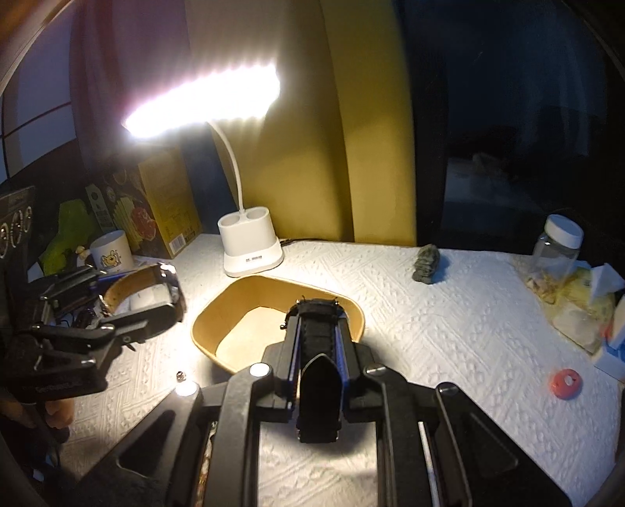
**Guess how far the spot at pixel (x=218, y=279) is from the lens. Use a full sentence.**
The spot at pixel (x=218, y=279) sits 37.3 cm from the camera.

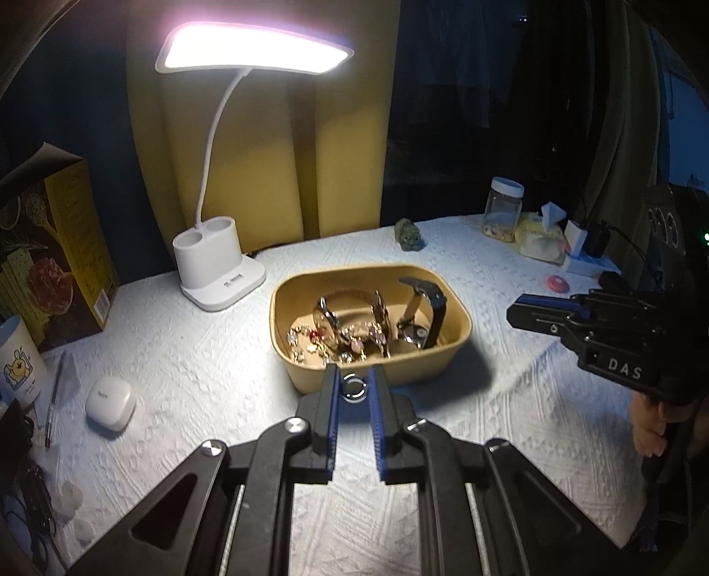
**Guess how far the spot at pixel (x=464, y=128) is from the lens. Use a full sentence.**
The spot at pixel (x=464, y=128) sits 47.2 cm from the camera.

